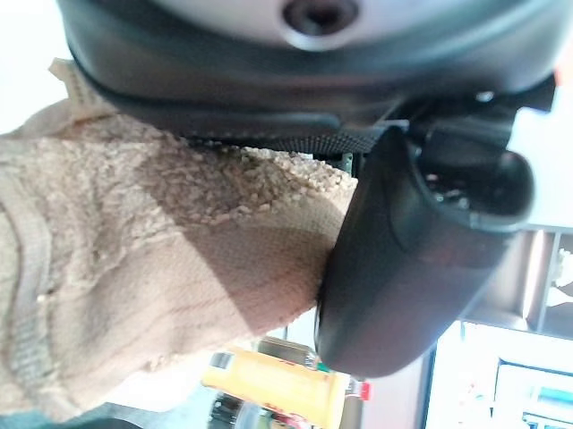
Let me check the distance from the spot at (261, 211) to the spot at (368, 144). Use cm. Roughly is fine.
Approx. 3 cm.
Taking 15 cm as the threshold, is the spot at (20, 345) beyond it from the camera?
No.
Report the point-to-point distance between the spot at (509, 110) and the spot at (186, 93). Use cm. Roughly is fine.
Approx. 6 cm.
